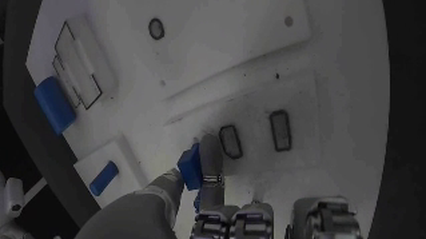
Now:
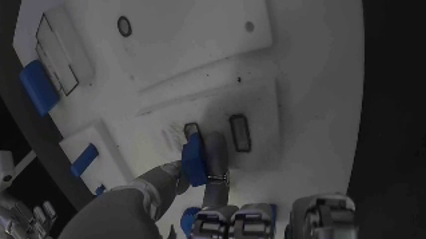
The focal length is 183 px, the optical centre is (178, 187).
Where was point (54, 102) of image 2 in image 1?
[70, 120]
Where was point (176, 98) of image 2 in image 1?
[210, 102]
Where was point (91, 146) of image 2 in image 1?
[111, 163]
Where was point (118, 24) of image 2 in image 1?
[149, 27]
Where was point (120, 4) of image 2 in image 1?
[153, 6]
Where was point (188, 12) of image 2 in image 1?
[227, 9]
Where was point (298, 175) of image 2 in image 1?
[336, 171]
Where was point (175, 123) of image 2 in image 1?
[209, 128]
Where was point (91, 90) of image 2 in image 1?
[112, 103]
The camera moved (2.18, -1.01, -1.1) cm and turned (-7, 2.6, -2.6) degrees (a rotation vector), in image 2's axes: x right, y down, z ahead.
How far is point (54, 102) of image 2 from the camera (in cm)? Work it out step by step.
Match in image 1: (70, 120)
Lens distortion: too large to triangulate
Estimated depth ≈ 20.8 cm
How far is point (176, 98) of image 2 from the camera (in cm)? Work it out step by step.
Match in image 1: (210, 102)
Lens distortion: too large to triangulate
Estimated depth ≈ 13.3 cm
